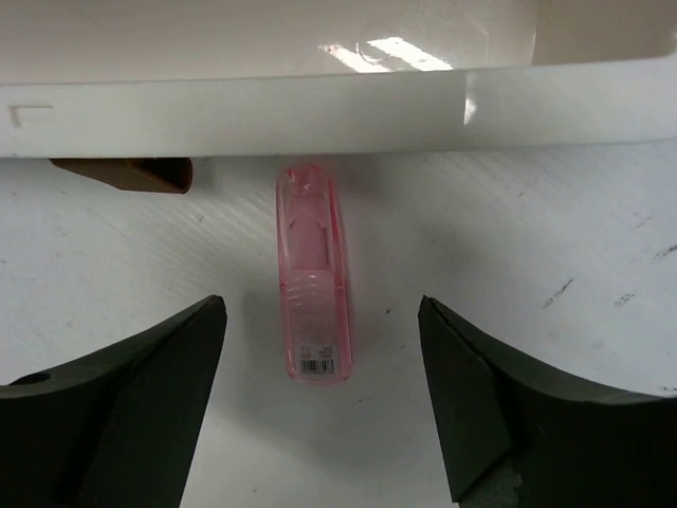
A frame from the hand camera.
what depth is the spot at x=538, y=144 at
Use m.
0.073 m

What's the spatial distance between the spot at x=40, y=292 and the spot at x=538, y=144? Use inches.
7.7 in

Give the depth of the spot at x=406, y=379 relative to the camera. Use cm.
17.4 cm

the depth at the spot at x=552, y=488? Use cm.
6.4 cm

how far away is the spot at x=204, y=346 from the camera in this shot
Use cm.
12.9 cm

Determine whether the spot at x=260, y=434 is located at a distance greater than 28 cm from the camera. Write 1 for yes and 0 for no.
0

